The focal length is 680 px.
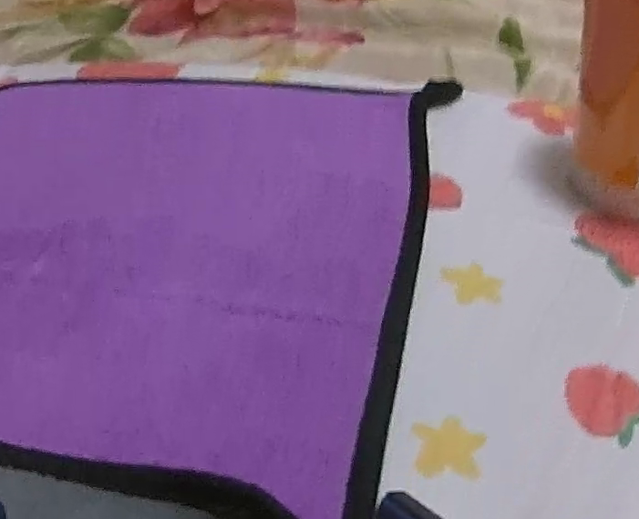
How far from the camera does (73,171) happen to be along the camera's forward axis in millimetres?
319

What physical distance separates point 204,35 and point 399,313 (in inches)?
14.68

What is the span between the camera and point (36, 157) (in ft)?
1.09

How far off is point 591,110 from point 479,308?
12.0cm

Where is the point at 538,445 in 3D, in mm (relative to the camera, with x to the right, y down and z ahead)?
(72, 57, 202)

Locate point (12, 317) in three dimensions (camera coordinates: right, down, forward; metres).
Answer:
(-0.117, 0.021, 0.239)

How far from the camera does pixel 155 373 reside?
0.717 feet

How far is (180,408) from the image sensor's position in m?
0.21

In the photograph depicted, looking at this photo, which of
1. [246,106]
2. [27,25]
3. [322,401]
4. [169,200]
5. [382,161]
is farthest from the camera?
[27,25]

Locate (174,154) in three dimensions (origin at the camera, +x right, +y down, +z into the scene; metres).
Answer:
(-0.071, -0.053, 0.329)

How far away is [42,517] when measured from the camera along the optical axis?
0.16 metres

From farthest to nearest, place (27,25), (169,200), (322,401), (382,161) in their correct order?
(27,25)
(382,161)
(169,200)
(322,401)

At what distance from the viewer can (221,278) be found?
10.08 inches

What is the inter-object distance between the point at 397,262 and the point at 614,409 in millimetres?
101

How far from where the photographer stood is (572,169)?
320mm

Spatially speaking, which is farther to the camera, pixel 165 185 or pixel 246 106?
pixel 246 106

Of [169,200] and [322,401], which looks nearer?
[322,401]

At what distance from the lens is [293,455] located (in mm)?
195

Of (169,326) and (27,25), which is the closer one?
(169,326)

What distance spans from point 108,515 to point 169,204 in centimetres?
16.3

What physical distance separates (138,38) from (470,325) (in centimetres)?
41.3

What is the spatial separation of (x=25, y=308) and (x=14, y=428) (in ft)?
0.20

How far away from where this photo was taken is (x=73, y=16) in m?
0.60
